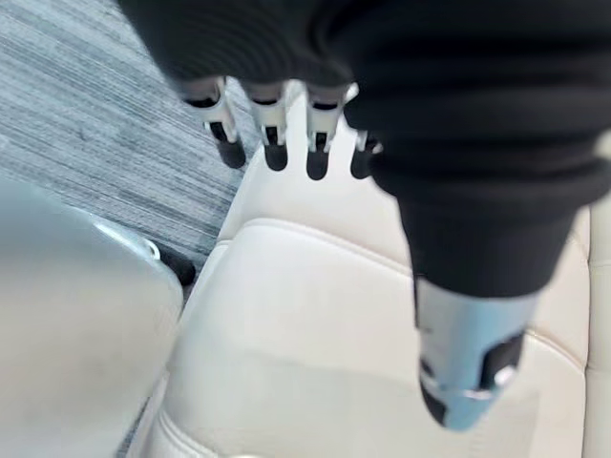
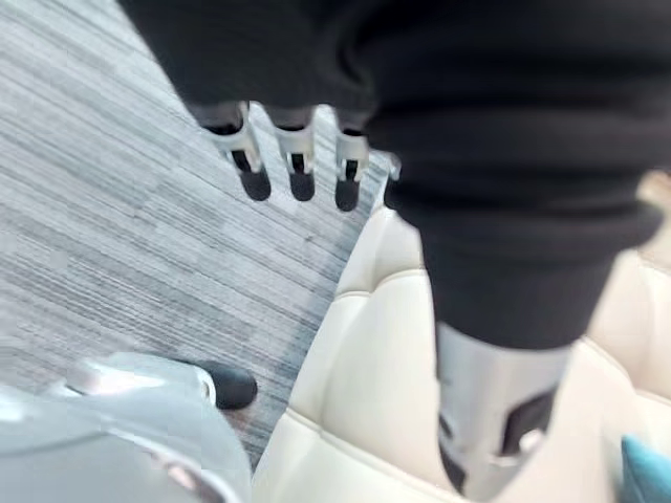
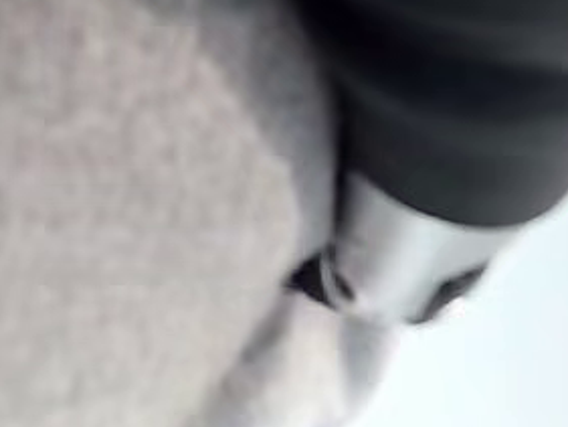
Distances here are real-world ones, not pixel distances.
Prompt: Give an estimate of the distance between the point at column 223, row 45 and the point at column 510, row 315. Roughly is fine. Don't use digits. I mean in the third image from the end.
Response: seven centimetres

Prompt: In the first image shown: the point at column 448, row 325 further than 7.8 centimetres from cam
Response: nope

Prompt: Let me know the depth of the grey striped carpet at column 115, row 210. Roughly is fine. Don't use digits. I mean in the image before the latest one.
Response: fifty-six centimetres

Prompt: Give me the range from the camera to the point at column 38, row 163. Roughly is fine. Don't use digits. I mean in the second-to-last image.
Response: fifty-three centimetres

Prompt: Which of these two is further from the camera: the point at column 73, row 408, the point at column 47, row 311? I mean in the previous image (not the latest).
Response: the point at column 47, row 311

